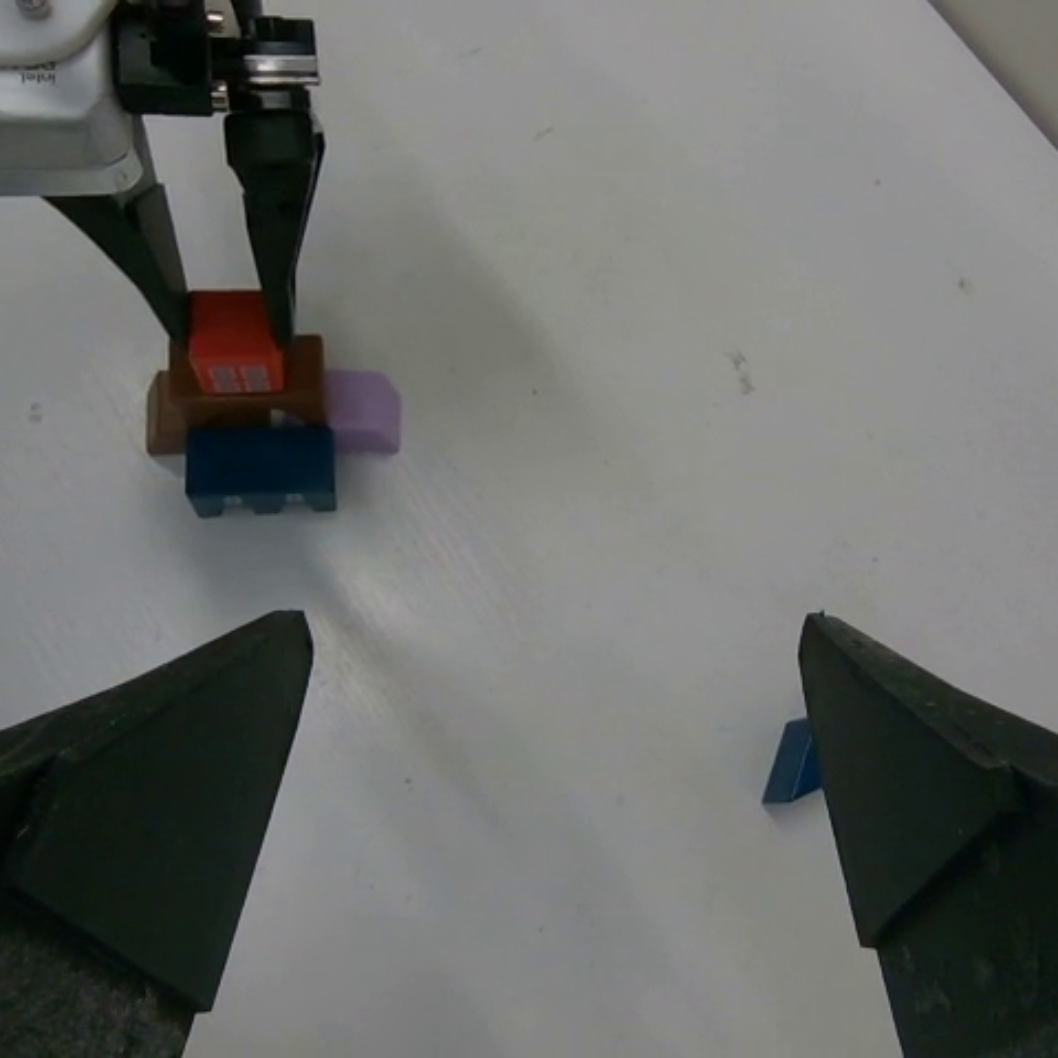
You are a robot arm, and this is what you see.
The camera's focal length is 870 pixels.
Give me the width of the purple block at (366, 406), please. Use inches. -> approximately 1.3 inches
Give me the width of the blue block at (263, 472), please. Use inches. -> approximately 1.4 inches
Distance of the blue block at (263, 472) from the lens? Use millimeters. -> approximately 361 millimeters
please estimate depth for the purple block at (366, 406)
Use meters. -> approximately 0.384 meters
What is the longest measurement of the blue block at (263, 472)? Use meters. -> approximately 0.059 meters
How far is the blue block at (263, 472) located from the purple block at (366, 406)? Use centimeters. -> approximately 5.4 centimeters
